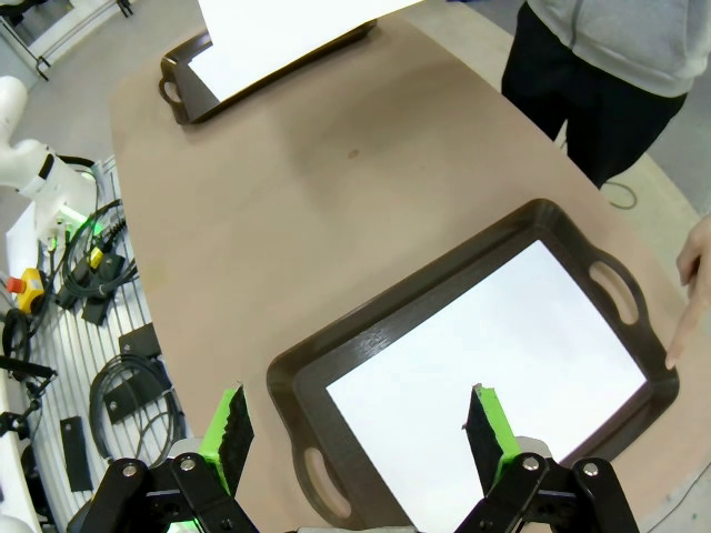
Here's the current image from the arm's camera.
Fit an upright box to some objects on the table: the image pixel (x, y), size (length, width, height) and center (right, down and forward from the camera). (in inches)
brown serving tray: [298, 381], [17.0, 11.4, 0.9], [5.0, 4.2, 15.5] in

